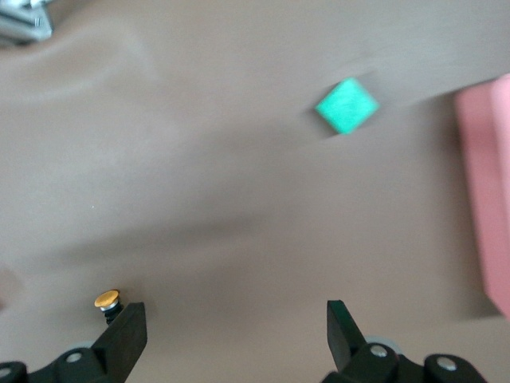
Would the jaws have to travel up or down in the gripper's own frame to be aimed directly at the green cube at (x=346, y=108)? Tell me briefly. Shift up.
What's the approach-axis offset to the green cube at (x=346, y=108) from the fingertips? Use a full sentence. In the gripper's forward direction, the gap from the tips to the green cube at (x=346, y=108) measures 22 cm.
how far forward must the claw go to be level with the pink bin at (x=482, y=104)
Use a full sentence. The forward distance from the fingertips along the gripper's pointing direction to the pink bin at (x=482, y=104) is 19 cm.
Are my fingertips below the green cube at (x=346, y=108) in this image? Yes.
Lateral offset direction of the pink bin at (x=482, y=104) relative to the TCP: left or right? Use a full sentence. For alignment with the pink bin at (x=482, y=104), the direction of travel is right.
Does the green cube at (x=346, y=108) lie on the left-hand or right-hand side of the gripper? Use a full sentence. Measured against the claw, the green cube at (x=346, y=108) lies right.
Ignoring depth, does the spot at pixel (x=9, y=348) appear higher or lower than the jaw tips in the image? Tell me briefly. In the image, the spot at pixel (x=9, y=348) appears lower than the jaw tips.
